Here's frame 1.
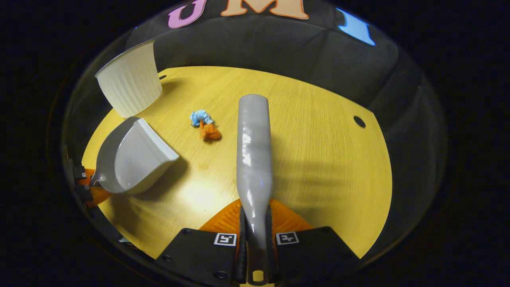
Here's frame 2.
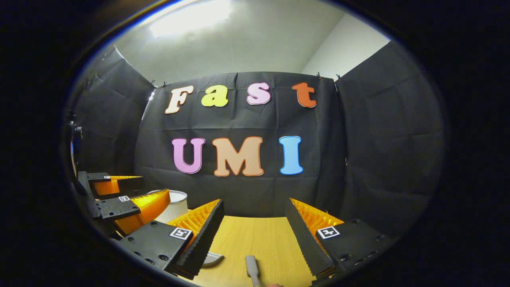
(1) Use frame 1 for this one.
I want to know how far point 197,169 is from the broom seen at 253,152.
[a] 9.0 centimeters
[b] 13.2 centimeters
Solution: b
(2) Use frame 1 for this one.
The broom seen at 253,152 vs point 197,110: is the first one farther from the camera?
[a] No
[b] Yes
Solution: a
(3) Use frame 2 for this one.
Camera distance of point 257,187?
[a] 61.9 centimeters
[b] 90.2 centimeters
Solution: a
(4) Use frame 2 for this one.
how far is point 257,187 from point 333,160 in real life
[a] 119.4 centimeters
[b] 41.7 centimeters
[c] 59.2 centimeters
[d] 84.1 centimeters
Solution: b
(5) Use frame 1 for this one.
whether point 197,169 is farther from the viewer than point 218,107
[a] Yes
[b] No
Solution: b
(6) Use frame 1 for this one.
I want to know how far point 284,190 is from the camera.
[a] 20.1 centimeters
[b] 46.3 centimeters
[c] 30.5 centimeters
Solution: a
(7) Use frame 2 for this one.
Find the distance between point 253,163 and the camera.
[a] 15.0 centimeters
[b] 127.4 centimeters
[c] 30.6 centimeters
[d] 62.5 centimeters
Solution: d
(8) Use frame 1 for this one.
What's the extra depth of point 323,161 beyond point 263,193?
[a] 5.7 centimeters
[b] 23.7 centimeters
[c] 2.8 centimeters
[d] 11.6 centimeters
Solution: d
